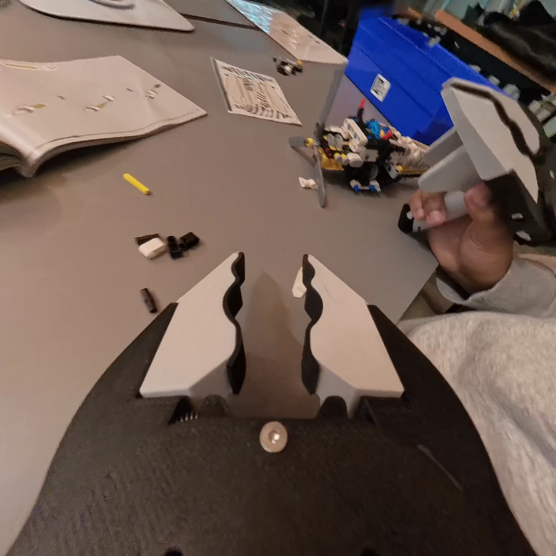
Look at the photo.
> How much deeper does the grey table at (241, 210) sit in the image than the black pin at (148, 300) in cm?
7.1cm
> For this image, determine the depth of the open manual at (75, 111). [cm]
19.9cm
> What is the Euclidean distance between the open manual at (75, 111) and pixel (473, 307) in cm?
42.7cm
> Looking at this photo, what's the depth of the blue bin at (406, 66) in cm?
41.2cm
